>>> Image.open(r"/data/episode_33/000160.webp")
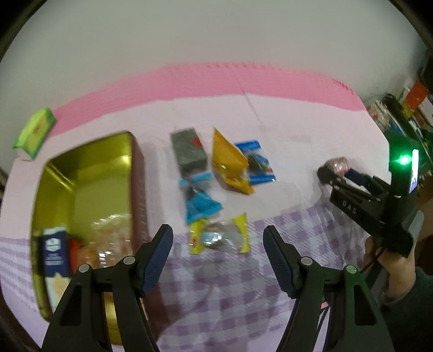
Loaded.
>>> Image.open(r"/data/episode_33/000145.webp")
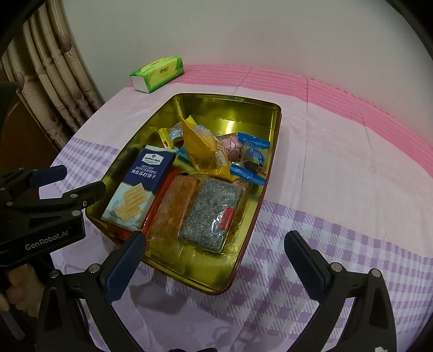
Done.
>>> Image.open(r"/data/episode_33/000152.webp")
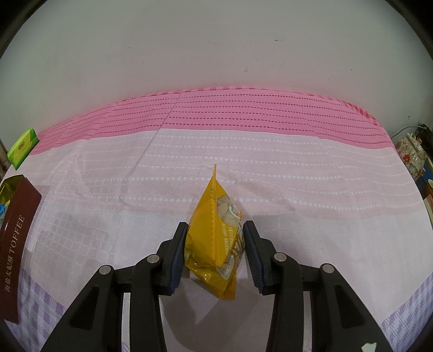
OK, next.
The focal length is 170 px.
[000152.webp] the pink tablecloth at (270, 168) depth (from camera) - 156 millimetres.
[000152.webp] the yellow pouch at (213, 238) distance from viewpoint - 77 millimetres.
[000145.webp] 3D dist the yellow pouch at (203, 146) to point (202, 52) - 432 millimetres.
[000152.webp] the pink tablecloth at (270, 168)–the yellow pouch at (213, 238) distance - 105 millimetres.
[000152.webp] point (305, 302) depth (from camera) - 79 millimetres.
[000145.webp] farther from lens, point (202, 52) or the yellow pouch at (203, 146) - Point (202, 52).
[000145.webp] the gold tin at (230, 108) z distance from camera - 220 millimetres.
